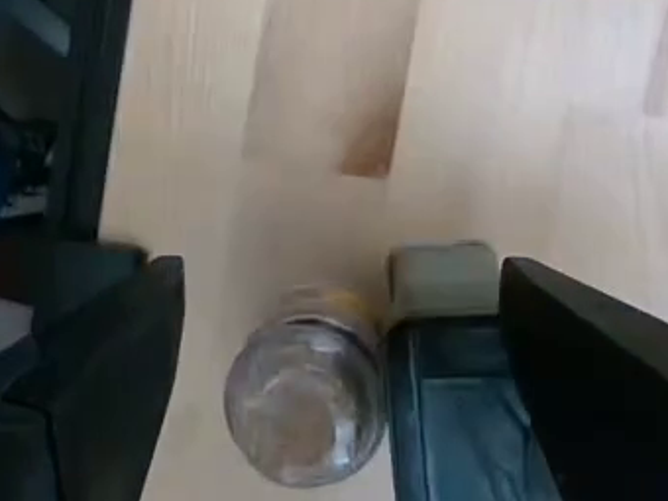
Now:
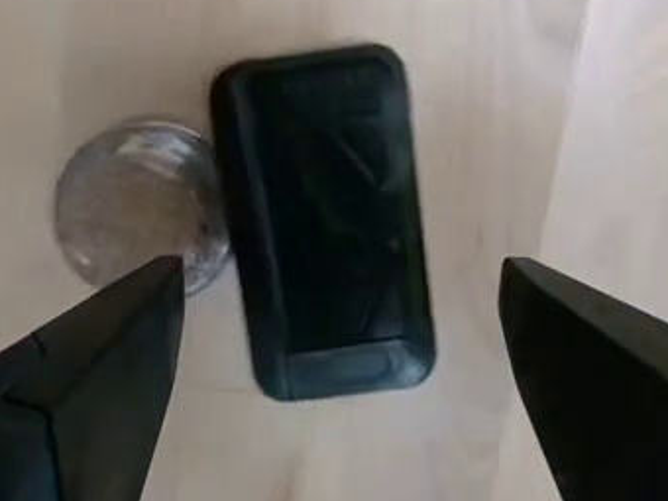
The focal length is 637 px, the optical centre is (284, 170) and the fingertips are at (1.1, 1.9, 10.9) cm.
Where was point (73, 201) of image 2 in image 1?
[246, 385]
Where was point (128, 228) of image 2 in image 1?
[291, 424]
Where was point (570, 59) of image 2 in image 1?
out of view
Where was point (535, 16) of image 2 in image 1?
out of view
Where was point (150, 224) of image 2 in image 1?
[310, 422]
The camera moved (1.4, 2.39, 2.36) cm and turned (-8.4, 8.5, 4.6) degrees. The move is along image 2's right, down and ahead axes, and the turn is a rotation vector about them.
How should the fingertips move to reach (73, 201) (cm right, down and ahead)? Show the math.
In image 1: (246, 385)
Lens distortion: small
Corrected for the turn = (246, 385) rotated by (8.4, -8.5, -4.6) degrees = (166, 294)
Disparity in x = 166 - 73 = 93 px
Pixels from centre = 166 - 284 = -118 px
Depth = (focal length × move right - pixels from centre × move ahead) / disparity = (637 × 1.4 - (-118) × 2.36) / 93 = (891.8 - (-278.48)) / 93 = 1170.28 / 93 = 12.6 cm
Right of the camera = (x - centre x) × depth / focal length = (73 - 284) × 12.6 / 637 = -4.2 cm
Down from the camera = (y - centre y) × depth / focal length = (201 - 170) × 12.6 / 637 = 0.6 cm
Offset = (right, down, depth) - fingertips = (-4.2, 0.6, 12.6) - (1.1, 1.9, 10.9) = (-5.3, -1.3, 1.7) cm
Between the fingers? no
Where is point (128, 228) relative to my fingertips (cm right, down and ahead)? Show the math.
In image 1: (291, 424)
Lens distortion: small
Corrected for the turn = (291, 424) rotated by (8.4, -8.5, -4.6) degrees = (214, 325)
Disparity in y = 325 - 228 = 97 px
Pixels from centre = 325 - 170 = 155 px
Depth = (focal length × move down - pixels from centre × move ahead) / disparity = (637 × 2.39 - 155 × 2.36) / 97 = (1522.43 - 365.8) / 97 = 1156.63 / 97 = 11.9 cm
Right of the camera = (x - centre x) × depth / focal length = (128 - 284) × 11.9 / 637 = -2.9 cm
Down from the camera = (y - centre y) × depth / focal length = (228 - 170) × 11.9 / 637 = 1.1 cm
Offset = (right, down, depth) - fingertips = (-2.9, 1.1, 11.9) - (1.1, 1.9, 10.9) = (-4.0, -0.8, 1.0) cm
Between the fingers? maybe
